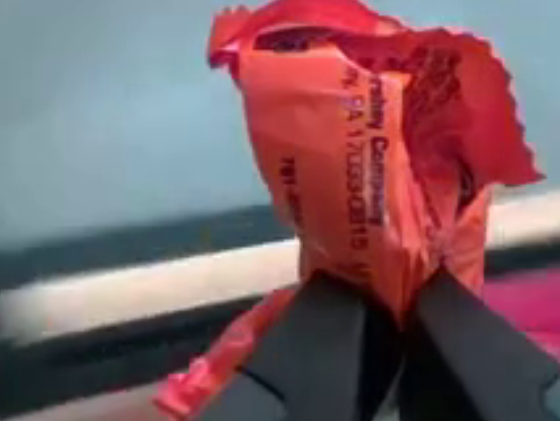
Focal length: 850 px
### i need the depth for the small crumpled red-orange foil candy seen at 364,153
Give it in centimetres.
9.0 cm

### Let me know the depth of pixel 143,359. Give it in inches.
11.2 in

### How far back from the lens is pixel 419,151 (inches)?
4.0 in

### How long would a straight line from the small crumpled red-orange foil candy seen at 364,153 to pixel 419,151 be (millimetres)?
13 mm

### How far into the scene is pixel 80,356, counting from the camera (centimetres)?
28.0 cm

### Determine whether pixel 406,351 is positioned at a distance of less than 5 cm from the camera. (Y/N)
N

